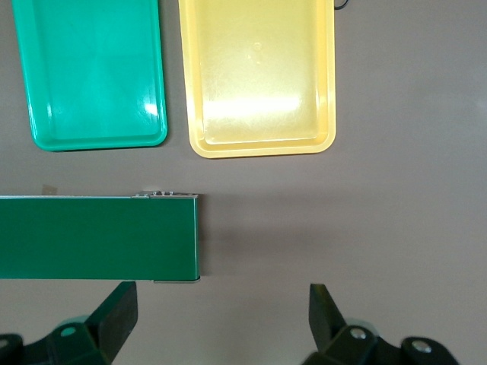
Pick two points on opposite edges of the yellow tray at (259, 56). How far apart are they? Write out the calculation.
Real span ~ 26.5 cm
Opposite edges: (186, 79), (334, 77)
Apparent span = sqrt((334 - 186)**2 + (79 - 77)**2) = 148 px
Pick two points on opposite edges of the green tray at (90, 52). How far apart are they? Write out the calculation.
Real span ~ 24.9 cm
Opposite edges: (24, 77), (161, 67)
Apparent span = sqrt((161 - 24)**2 + (77 - 67)**2) = 137 px
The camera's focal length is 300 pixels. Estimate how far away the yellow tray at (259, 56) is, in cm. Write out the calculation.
Depth = focal length * real span / apparent span = 300 * 26.5 / 148 = 53.7 cm
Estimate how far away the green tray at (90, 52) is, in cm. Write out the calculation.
Depth = focal length * real span / apparent span = 300 * 24.9 / 137 = 54.5 cm
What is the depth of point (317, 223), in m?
0.577
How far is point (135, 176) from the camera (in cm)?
57.1
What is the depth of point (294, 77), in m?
0.541
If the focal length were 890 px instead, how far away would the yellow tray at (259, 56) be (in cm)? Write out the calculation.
Depth = focal length * real span / apparent span = 890 * 26.5 / 148 = 159.4 cm
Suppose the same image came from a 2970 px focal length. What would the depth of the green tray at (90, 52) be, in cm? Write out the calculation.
Depth = focal length * real span / apparent span = 2970 * 24.9 / 137 = 539.8 cm
